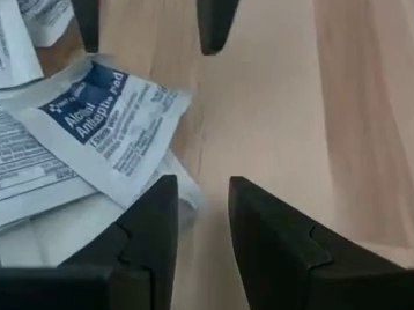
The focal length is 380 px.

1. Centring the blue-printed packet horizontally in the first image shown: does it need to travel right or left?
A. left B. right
B
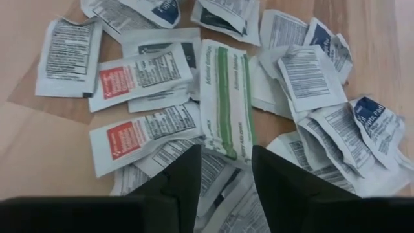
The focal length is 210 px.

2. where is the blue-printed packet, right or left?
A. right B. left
A
